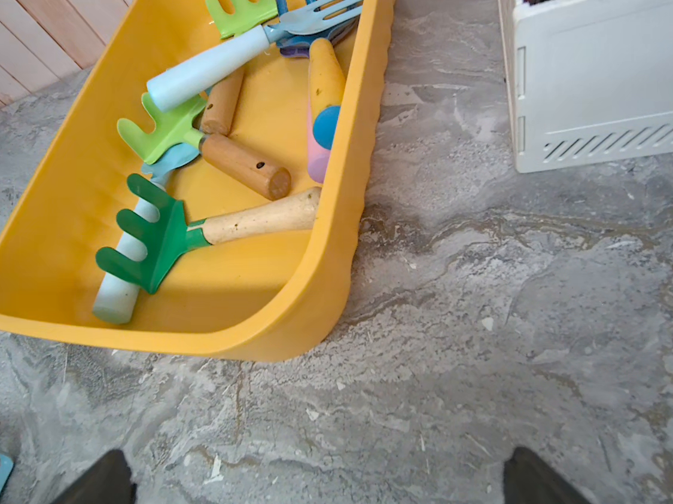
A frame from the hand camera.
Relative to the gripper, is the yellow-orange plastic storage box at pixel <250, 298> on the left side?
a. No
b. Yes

b

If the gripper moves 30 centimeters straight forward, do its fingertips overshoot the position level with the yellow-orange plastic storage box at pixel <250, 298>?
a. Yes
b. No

a

